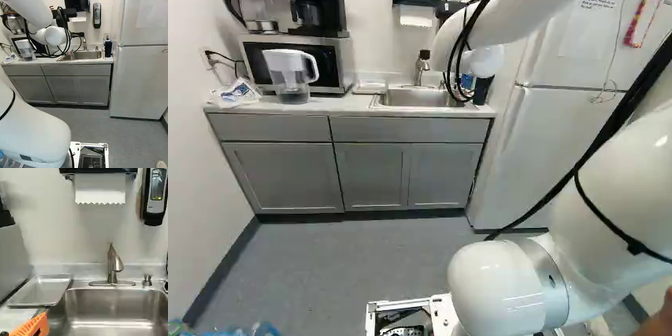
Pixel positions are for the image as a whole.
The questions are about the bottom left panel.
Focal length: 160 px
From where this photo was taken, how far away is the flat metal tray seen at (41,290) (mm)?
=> Looks like 845 mm.
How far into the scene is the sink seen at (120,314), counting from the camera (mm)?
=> That's 834 mm.
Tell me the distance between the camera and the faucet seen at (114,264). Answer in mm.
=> Depth: 643 mm.
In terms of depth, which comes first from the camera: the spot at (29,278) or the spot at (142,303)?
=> Looks like the spot at (142,303).
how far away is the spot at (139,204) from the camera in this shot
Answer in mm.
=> Roughly 845 mm from the viewpoint.
